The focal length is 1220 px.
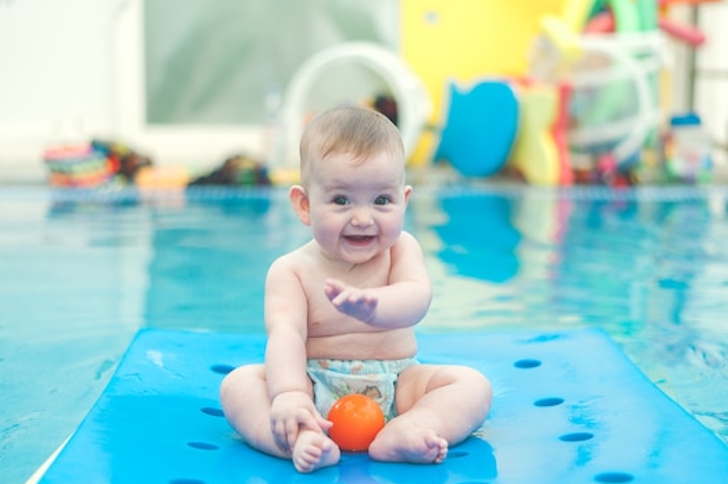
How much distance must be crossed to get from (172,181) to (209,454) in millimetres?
3660

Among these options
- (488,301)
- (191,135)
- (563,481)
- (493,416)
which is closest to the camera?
(563,481)

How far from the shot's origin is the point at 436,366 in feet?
5.57

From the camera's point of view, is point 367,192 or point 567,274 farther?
point 567,274

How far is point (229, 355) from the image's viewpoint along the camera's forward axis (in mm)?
2009

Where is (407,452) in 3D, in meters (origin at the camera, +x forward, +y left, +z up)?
(1.52, -0.05, -0.26)

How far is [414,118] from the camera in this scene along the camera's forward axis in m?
5.45

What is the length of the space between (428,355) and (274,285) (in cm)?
42

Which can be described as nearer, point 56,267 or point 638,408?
point 638,408

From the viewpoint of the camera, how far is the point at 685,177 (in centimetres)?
524

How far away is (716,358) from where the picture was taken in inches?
86.4

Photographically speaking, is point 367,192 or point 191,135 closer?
point 367,192

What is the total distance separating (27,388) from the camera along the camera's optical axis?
6.57ft

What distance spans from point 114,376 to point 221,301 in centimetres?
94

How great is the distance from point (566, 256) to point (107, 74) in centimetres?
343

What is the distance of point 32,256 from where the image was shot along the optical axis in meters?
3.34

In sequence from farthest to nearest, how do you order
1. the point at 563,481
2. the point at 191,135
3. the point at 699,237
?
1. the point at 191,135
2. the point at 699,237
3. the point at 563,481

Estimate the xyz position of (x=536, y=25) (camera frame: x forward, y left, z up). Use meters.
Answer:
(6.10, -0.87, 1.09)

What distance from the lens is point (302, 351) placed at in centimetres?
165

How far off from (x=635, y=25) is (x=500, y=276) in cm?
258

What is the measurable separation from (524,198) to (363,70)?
1600 mm

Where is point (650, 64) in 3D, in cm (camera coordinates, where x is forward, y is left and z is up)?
(513, -121, 75)

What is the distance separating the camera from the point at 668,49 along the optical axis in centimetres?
590
